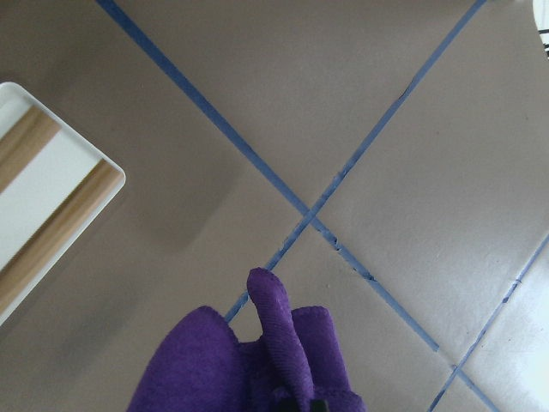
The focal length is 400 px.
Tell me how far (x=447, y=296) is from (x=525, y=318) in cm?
22.6

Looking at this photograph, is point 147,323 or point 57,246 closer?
point 57,246

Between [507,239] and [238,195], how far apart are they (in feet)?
1.488

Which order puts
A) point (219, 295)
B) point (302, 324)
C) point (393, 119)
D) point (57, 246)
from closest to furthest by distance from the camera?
point (302, 324) < point (57, 246) < point (219, 295) < point (393, 119)

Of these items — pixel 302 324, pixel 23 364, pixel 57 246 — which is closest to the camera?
pixel 302 324

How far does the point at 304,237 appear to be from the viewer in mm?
431

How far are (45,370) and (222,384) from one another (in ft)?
0.847

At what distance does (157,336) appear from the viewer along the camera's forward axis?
375 millimetres

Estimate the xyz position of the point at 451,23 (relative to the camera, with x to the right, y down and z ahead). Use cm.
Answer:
(20.5, -21.5, 46.3)

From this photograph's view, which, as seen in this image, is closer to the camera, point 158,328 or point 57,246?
point 57,246

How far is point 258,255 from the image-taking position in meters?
0.408

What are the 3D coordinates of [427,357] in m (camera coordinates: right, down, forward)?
(0.221, 0.216, 0.578)

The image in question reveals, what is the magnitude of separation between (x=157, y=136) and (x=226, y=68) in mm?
85

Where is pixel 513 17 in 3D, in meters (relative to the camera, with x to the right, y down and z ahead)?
(0.306, -0.244, 0.508)

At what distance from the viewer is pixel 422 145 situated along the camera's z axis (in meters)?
0.483

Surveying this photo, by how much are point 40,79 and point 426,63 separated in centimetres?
39.1

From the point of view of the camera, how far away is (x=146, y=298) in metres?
0.363

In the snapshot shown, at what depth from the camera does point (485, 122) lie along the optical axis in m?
0.527

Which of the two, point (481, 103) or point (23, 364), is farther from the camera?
point (481, 103)

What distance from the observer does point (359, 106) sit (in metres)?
0.428

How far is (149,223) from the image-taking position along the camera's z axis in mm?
350

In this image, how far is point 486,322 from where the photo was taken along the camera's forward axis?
2.067ft

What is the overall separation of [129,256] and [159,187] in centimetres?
6.5
